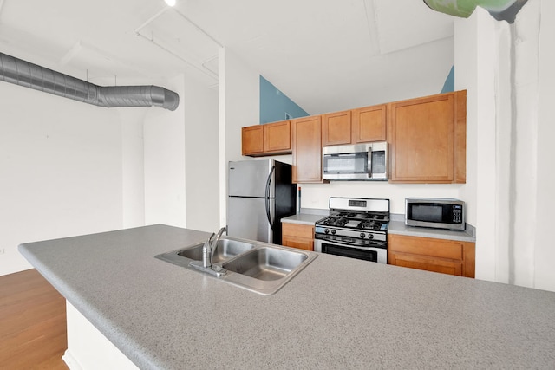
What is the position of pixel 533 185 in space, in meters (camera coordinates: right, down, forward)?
(1.14, 0.00, 0.94)

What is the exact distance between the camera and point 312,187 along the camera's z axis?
316cm

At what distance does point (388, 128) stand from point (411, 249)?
1.29 metres

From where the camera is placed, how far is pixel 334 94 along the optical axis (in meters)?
4.30

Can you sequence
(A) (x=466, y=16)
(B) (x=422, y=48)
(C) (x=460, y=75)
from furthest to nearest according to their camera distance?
1. (B) (x=422, y=48)
2. (C) (x=460, y=75)
3. (A) (x=466, y=16)

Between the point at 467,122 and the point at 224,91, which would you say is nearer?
the point at 467,122

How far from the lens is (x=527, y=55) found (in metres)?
0.94

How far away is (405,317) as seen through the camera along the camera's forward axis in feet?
2.13

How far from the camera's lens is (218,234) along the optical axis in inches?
45.3

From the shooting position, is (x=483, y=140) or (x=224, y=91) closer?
(x=483, y=140)

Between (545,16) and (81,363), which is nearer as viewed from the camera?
(545,16)

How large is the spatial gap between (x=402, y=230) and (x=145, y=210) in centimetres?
452

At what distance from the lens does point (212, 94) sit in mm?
4215

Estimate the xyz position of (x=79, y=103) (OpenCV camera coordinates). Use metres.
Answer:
(-3.44, -1.42, 3.67)

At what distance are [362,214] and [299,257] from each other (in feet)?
5.84

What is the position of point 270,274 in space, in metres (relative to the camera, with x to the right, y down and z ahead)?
(-0.04, 0.56, 1.32)

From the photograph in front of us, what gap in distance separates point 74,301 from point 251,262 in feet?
2.63

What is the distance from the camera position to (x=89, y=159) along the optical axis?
3.80m

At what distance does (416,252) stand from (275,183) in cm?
164

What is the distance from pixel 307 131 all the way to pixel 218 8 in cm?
163

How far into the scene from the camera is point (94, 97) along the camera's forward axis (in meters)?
3.42

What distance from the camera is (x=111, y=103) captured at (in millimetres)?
3557

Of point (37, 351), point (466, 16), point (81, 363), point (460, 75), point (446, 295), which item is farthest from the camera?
point (460, 75)
